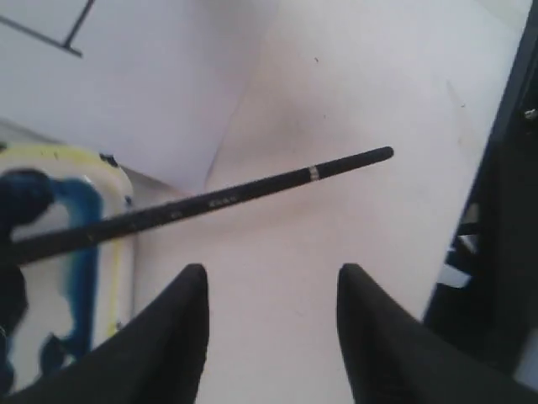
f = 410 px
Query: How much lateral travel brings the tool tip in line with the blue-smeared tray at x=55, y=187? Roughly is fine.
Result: 11 cm to the left
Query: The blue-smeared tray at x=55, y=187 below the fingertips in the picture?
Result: no
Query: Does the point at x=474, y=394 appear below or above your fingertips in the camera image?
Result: below
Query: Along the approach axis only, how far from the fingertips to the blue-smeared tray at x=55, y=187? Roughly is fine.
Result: 10 cm
